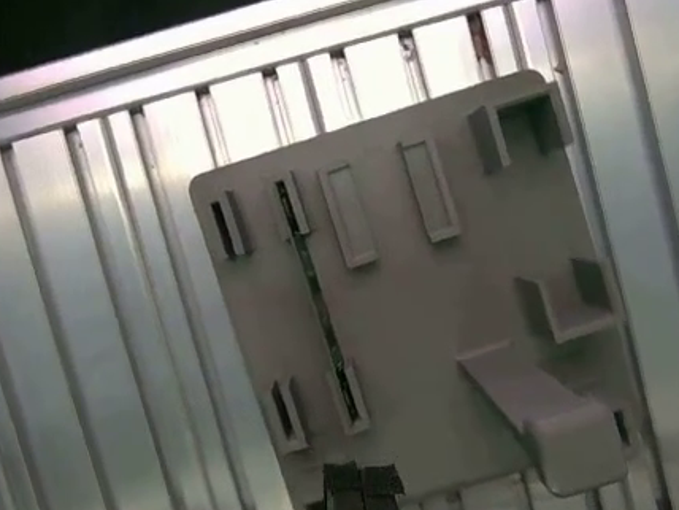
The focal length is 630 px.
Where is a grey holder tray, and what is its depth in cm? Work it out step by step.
Pixel: (419, 293)
Edge pixels: (367, 122), (480, 481)
Span in the image = sqrt((480 - 367)**2 + (481 - 122)**2) = 376 px
Real span ~ 21.5 cm
Distance = focal length * real span / span in the image = 630 * 21.5 / 376 = 36.0 cm
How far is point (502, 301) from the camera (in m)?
0.35
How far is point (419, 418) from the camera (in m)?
0.36
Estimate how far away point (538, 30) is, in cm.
35.0
